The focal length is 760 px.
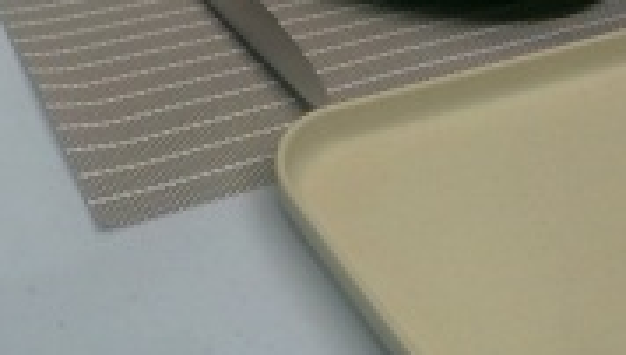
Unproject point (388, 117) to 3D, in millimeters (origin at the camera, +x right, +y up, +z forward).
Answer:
(25, 21, 271)

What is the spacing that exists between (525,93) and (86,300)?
0.18 meters

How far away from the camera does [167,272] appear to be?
0.22 m

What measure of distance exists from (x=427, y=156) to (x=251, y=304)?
0.09 meters

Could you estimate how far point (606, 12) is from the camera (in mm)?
362

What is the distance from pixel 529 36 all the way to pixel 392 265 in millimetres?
158

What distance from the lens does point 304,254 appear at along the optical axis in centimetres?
22.9

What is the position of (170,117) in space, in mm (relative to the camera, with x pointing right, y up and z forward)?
(-51, 21, 268)

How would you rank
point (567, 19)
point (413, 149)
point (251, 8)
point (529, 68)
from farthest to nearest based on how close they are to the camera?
point (567, 19), point (251, 8), point (529, 68), point (413, 149)

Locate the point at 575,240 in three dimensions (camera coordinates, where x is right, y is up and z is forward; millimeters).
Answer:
(77, -19, 244)

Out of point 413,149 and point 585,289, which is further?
point 413,149

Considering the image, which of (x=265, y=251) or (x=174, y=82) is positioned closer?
(x=265, y=251)

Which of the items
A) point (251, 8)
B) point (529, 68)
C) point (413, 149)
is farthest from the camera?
point (251, 8)

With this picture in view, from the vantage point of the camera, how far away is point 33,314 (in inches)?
7.82

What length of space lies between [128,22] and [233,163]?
0.323 feet

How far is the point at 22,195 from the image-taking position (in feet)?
0.76

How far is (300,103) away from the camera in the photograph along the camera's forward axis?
0.931 ft

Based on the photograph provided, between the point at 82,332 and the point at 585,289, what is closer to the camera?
the point at 82,332

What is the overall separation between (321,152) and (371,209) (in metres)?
0.03

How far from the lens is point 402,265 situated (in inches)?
8.91

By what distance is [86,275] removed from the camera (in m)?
0.21

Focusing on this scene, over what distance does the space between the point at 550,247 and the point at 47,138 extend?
16.4 cm

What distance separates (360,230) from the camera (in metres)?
0.23
